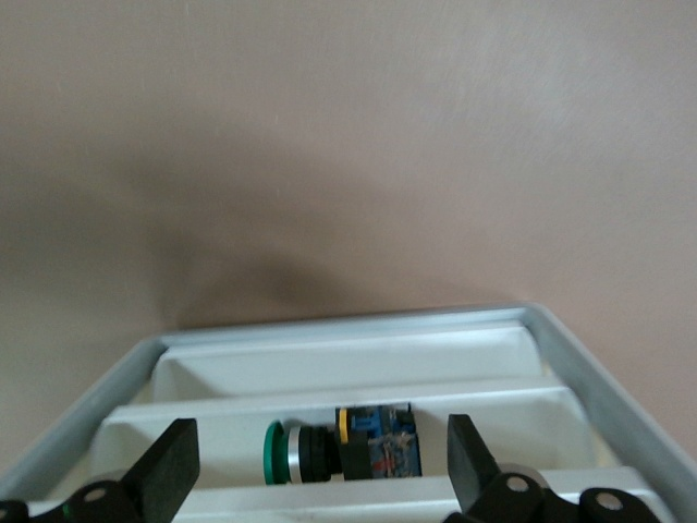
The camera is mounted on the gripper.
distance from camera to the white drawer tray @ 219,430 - 0.228m
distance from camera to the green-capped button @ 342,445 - 0.197m
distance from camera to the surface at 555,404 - 0.207m
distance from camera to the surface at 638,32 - 0.231m
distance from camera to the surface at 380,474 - 0.198m
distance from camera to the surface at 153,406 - 0.237m
